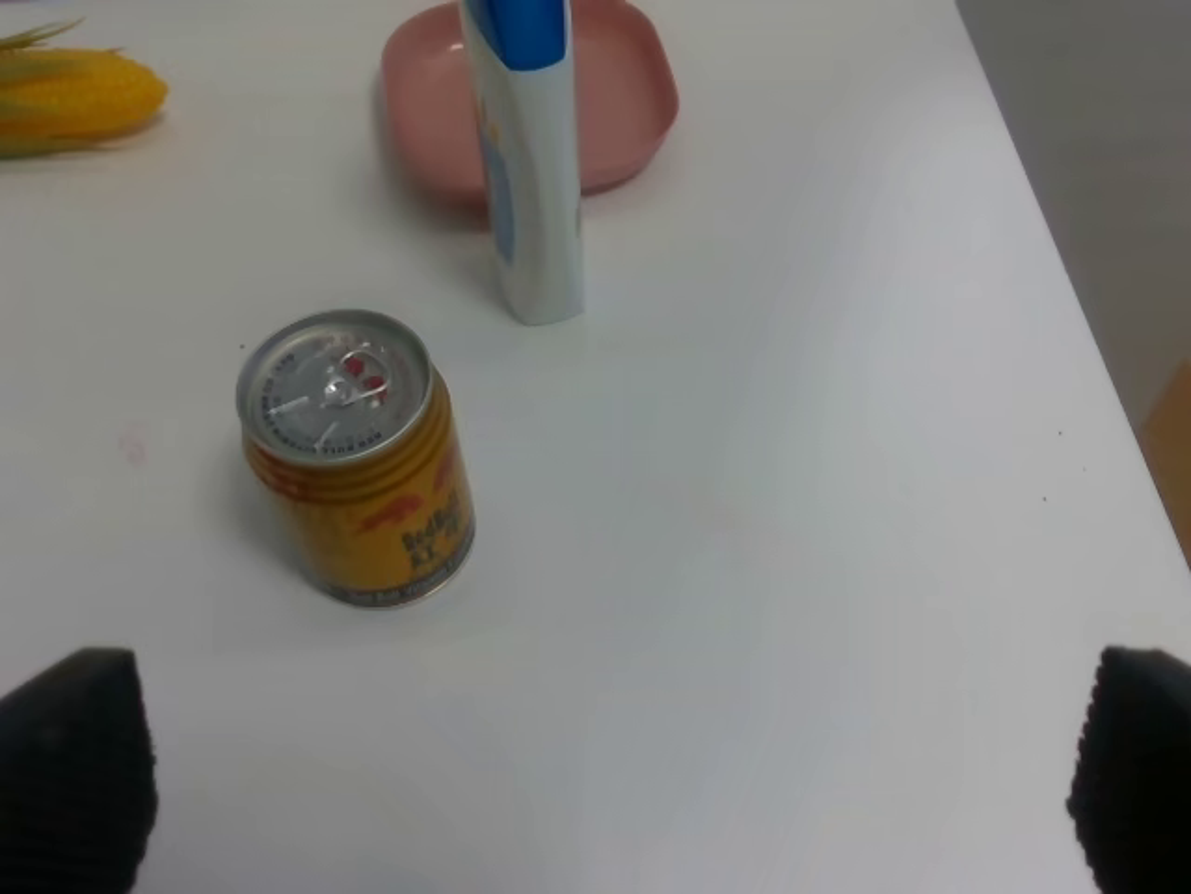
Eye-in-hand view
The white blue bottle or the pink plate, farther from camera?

The pink plate.

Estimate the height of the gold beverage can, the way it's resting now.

8.6 cm.

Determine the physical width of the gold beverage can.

5.9 cm.

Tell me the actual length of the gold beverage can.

10.3 cm.

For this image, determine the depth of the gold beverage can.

33.8 cm.

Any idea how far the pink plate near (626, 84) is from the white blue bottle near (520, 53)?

20.2 cm.

